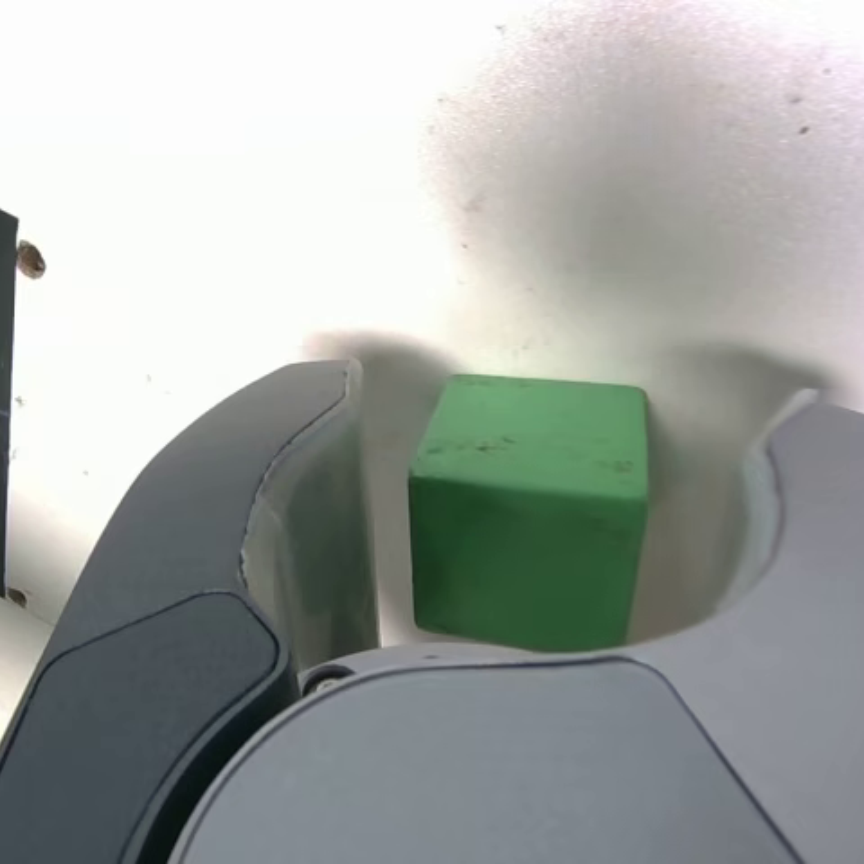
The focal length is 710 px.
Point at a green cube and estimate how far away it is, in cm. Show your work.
Location: (530, 513)
Opposite edges: (409, 505), (646, 522)
Size in the image = √((646 - 409)² + (522 - 505)²) = 238 px
Actual size ≈ 4.0 cm
Depth = focal length × actual size / size in the image = 710 × 4.0 / 238 = 11.9 cm
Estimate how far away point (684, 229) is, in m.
0.127
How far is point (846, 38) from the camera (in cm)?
10.6
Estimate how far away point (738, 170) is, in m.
0.119
